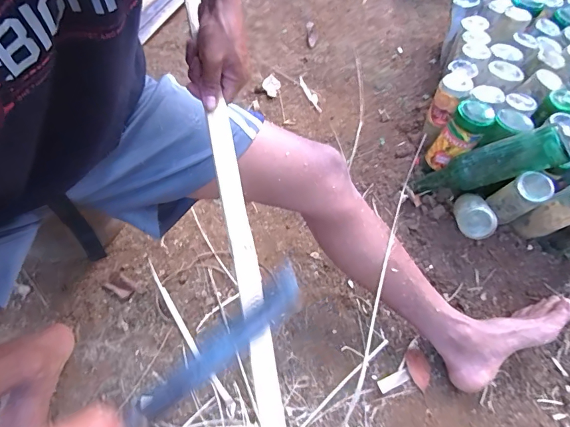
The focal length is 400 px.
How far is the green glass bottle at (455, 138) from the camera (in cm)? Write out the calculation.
Edges: (484, 102), (431, 170)
True span ≈ 17.1 cm
Span in the image = √((484 − 431)² + (170 − 102)²) = 86 px
Distance from the camera = focal length × true span ÷ span in the image = 400 × 17.1 ÷ 86 = 79.5 cm
